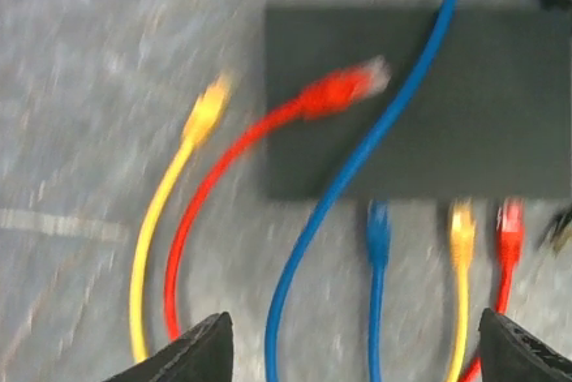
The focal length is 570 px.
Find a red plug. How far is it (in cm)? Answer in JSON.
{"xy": [353, 84], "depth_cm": 27.6}
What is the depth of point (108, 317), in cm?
30.3
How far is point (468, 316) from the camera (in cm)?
30.6
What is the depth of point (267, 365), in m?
0.301
